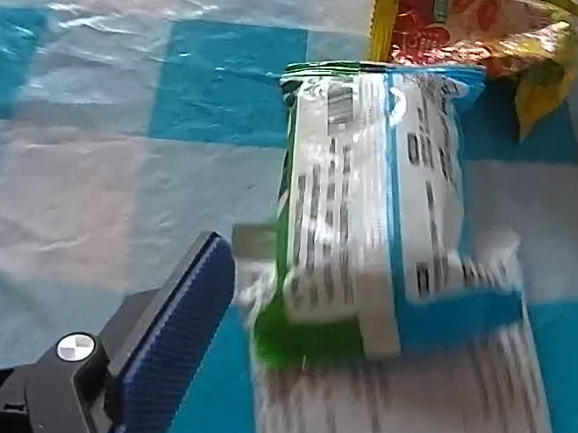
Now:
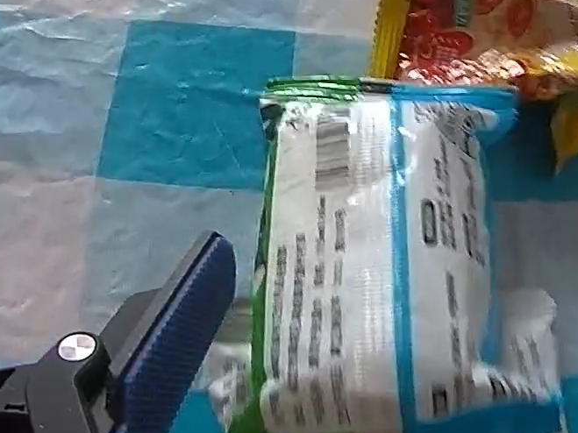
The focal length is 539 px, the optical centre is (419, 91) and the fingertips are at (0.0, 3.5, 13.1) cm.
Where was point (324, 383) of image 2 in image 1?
[334, 267]
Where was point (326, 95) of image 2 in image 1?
[334, 73]
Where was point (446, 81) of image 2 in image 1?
[428, 63]
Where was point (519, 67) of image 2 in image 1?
[486, 51]
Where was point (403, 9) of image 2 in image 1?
[394, 10]
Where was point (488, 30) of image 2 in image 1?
[462, 25]
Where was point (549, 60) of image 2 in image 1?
[509, 45]
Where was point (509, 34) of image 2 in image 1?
[478, 28]
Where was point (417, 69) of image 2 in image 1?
[405, 56]
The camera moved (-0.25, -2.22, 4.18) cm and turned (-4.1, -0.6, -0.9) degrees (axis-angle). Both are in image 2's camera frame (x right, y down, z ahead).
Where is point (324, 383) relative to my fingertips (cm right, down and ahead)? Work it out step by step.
Match in image 1: (334, 267)
Lens distortion: too large to triangulate
Depth ≈ 9.3 cm
Right of the camera ≈ -1.8 cm
Down from the camera ≈ 5.7 cm
Offset = (right, down, depth) - fingertips = (-1.8, 5.7, 9.3) - (0.0, 3.5, 13.1) = (-1.8, 2.2, -3.8) cm
Would closing now pinch that exact spot? maybe
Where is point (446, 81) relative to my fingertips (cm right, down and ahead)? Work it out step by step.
Match in image 1: (428, 63)
Lens distortion: small
Without the rotation = (428, 63) rotated by (4.1, 0.6, 0.9) degrees = (434, 24)
Disparity in y = 24 - 81 = -57 px
Pixels from centre = 24 - 91 = -67 px
Depth = (focal length * move down - pixels from centre * move ahead) / disparity = (539 * (-2.22) - (-67) * 4.18) / (-57) = (-1196.58 - (-280.06)) / (-57) = -916.52 / (-57) = 16.1 cm
Right of the camera = (x - centre x) * depth / focal length = (446 - 419) * 16.1 / 539 = 0.8 cm
Down from the camera = (y - centre y) * depth / focal length = (81 - 91) * 16.1 / 539 = -0.3 cm
Offset = (right, down, depth) - fingertips = (0.8, -0.3, 16.1) - (0.0, 3.5, 13.1) = (0.8, -3.8, 3.0) cm
Would closing now pinch that exact spot? no
